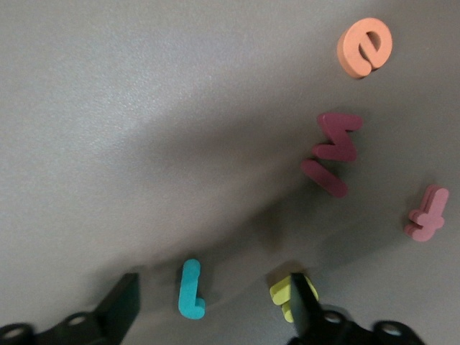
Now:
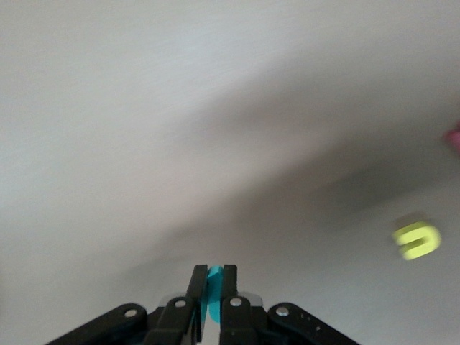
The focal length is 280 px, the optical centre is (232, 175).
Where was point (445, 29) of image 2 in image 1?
[271, 47]
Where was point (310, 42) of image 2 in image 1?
[113, 65]
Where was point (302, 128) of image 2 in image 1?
[124, 172]
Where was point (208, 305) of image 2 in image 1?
on the gripper
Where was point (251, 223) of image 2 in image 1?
[82, 301]
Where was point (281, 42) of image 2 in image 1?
[76, 66]
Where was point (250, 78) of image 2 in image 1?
[43, 114]
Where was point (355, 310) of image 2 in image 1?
out of view
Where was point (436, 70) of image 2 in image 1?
[272, 92]
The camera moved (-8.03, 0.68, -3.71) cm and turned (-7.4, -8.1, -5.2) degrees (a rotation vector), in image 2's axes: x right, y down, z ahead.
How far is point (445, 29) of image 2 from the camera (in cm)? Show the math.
Same point in image 1: (271, 47)
Lens distortion: small
Without the rotation = (271, 47) rotated by (7.4, 8.1, 5.2) degrees = (332, 1)
Disparity in x = 332 - 445 = -113 px
Pixels from centre = 332 - 232 = 100 px
Depth = (focal length · move right - pixels from centre · move ahead) / disparity = (280 · (-8.03) - 100 · (-3.71)) / (-113) = (-2248.4 - (-371)) / (-113) = -1877.4 / (-113) = 16.6 cm
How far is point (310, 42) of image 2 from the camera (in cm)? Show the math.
Same point in image 1: (113, 65)
Lens distortion: small
Without the rotation = (113, 65) rotated by (7.4, 8.1, 5.2) degrees = (164, 18)
Disparity in x = 164 - 310 = -146 px
Pixels from centre = 164 - 232 = -68 px
Depth = (focal length · move right - pixels from centre · move ahead) / disparity = (280 · (-8.03) - (-68) · (-3.71)) / (-146) = (-2248.4 - 252.28) / (-146) = -2500.68 / (-146) = 17.1 cm
